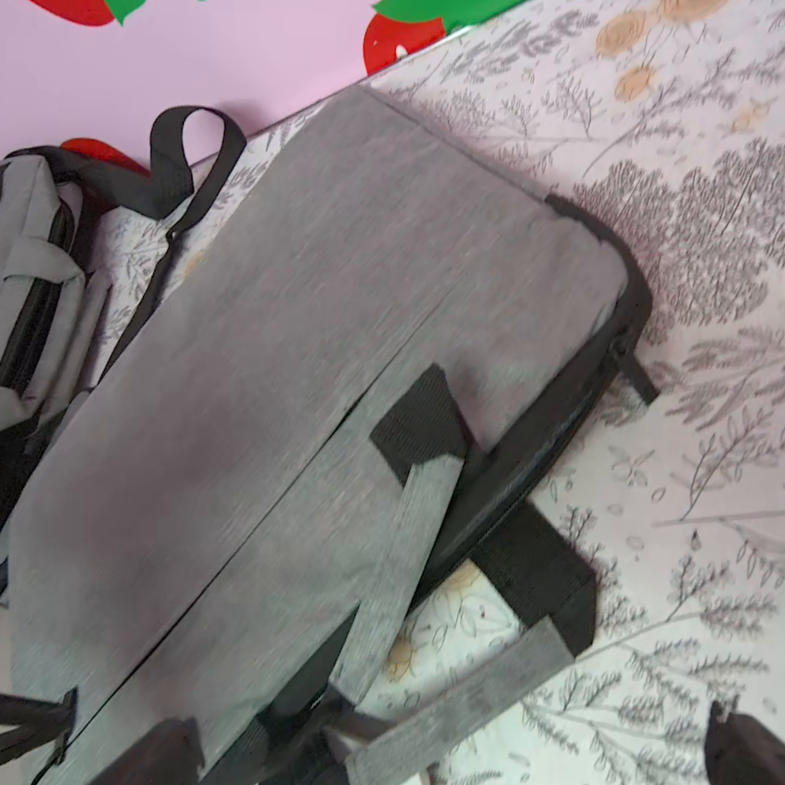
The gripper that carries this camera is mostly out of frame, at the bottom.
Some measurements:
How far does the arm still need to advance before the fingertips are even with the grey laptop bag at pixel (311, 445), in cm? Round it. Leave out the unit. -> 18
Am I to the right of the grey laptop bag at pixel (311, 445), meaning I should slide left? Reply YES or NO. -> YES
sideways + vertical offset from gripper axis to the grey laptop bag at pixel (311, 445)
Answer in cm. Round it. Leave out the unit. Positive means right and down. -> -7, 3
